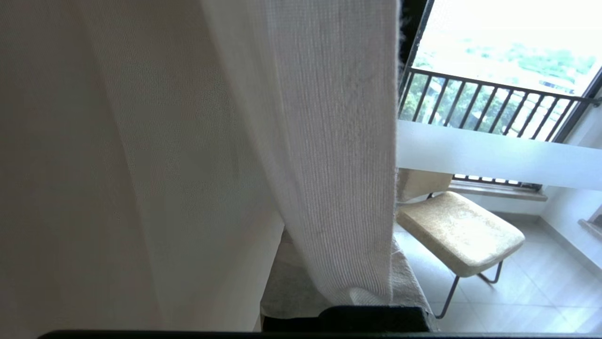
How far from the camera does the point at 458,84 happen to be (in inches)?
82.65

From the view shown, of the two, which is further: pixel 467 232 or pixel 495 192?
pixel 495 192

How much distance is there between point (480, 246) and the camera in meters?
1.66

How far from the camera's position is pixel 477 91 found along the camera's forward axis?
2.14 m

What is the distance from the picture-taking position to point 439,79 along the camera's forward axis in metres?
2.06

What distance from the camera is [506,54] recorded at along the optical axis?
2059 mm

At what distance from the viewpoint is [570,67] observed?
84.76 inches

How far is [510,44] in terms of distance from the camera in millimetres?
2029

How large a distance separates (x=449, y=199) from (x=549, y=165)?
162.7 centimetres

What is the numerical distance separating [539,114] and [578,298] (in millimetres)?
1301

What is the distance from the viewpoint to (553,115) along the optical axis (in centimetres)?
230.5

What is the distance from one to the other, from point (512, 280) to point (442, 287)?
57.3 cm

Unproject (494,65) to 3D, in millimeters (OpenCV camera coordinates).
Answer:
(1329, -777, 2089)

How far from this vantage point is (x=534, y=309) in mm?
1861

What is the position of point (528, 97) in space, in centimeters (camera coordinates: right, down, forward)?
(165.6, -58.7, 220.3)

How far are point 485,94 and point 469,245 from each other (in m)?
1.16

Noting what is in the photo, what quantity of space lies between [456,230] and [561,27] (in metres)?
1.58

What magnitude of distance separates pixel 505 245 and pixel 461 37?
4.334ft

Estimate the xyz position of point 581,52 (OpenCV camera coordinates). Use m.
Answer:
(1.953, -0.876, 2.110)
